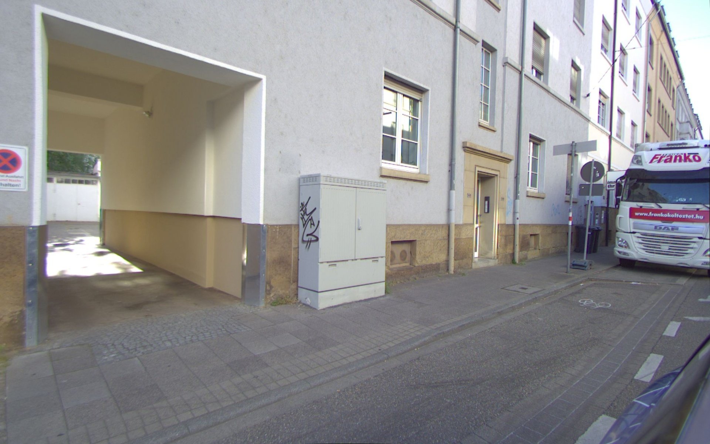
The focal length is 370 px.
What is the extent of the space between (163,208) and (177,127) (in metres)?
1.74

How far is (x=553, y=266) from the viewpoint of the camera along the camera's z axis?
9955 mm

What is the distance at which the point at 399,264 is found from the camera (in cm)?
733

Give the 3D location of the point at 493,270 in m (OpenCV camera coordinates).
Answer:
(3.42, 1.22, 8.80)

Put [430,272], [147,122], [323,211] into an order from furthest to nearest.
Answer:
[147,122] → [430,272] → [323,211]

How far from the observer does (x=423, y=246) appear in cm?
766

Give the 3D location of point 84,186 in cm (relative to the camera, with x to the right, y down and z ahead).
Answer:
(-1763, -199, 2440)

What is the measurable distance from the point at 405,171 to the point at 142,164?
6.51 metres

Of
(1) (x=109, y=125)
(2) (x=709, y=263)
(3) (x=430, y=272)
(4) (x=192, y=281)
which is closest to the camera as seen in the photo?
(4) (x=192, y=281)

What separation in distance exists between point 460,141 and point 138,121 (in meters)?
7.99

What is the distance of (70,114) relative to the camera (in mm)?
11817

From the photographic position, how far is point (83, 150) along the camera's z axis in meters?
12.1

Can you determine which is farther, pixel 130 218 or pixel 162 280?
pixel 130 218

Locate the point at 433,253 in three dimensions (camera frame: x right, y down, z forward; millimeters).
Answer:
(1781, 736, 7883)

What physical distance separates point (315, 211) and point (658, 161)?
1065 centimetres

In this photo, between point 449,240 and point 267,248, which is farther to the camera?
point 449,240

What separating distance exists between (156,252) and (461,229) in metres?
7.12

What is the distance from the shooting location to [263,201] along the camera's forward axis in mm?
5133

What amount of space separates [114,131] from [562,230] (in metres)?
15.5

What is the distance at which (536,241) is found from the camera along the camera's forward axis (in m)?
12.3

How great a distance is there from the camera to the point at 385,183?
22.5 feet

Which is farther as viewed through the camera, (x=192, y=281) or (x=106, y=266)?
(x=106, y=266)

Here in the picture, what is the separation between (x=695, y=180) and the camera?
9.87 meters
